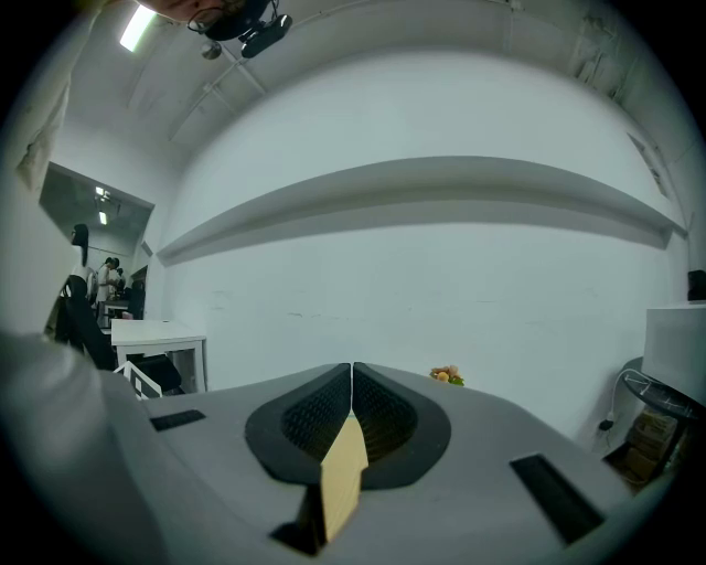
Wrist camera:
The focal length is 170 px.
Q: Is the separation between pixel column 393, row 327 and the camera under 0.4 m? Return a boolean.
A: False
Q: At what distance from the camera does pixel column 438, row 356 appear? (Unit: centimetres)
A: 48.3
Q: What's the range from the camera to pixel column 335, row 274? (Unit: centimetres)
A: 63.9
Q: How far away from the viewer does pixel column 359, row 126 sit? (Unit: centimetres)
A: 52.2
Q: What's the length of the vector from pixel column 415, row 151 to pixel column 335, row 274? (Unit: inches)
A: 20.1
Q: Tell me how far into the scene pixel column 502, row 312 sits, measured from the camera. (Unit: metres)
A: 0.436
